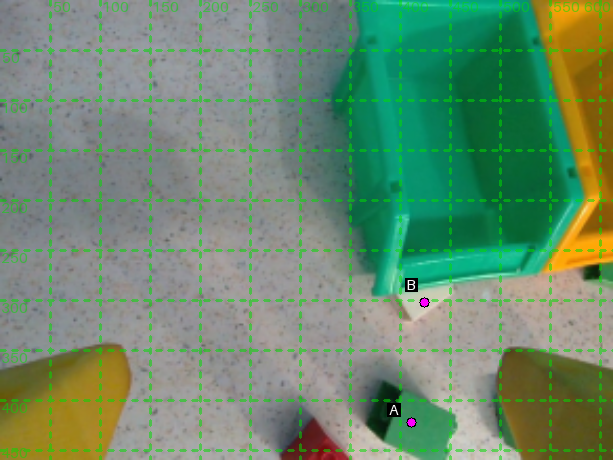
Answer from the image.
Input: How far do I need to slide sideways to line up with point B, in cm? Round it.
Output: right by 8
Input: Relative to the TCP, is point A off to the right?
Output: yes
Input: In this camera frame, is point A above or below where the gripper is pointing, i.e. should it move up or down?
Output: down
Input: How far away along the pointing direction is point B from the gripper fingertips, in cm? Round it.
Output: 14
